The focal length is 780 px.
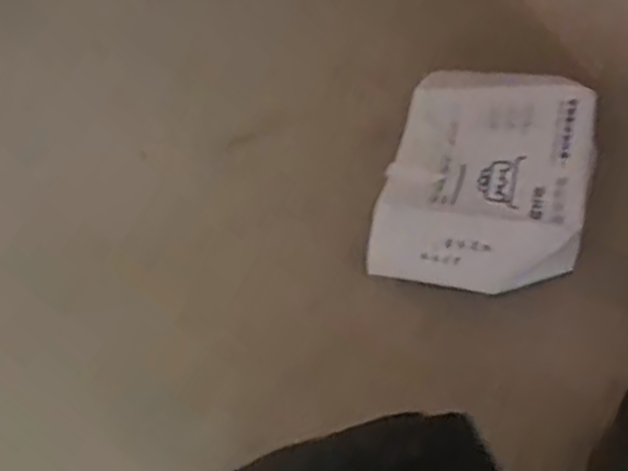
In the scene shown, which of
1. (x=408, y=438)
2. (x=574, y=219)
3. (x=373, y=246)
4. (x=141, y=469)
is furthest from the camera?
(x=141, y=469)

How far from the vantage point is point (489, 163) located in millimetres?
1361

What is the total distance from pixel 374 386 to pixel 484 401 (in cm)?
21.1

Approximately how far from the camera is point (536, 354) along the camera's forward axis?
132.7 centimetres

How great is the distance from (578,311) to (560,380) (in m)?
0.13

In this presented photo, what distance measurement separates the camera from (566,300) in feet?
4.27

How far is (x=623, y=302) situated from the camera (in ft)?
4.55

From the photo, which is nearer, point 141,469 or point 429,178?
point 429,178

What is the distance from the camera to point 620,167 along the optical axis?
1416 mm

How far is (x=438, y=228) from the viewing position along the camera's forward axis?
4.223 feet

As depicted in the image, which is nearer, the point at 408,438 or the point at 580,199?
the point at 408,438

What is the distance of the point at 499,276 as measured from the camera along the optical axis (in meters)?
1.27

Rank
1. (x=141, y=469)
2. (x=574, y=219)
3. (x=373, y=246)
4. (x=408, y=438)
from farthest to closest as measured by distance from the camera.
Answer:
(x=141, y=469), (x=373, y=246), (x=574, y=219), (x=408, y=438)

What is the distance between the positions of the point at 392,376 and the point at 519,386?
0.24 m

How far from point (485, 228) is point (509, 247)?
0.05 meters

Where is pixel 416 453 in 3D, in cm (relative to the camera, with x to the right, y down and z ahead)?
(6.8, 14.4, 51.5)

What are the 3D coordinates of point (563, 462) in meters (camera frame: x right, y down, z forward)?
(0.439, 0.399, 1.358)

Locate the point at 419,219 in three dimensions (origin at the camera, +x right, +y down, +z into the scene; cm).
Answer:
(17.6, -2.7, 129.3)

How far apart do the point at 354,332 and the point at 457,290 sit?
251mm

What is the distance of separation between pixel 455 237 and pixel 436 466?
798 millimetres

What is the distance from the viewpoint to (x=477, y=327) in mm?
1328

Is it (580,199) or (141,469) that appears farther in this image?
(141,469)

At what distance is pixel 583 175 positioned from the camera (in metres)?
1.23
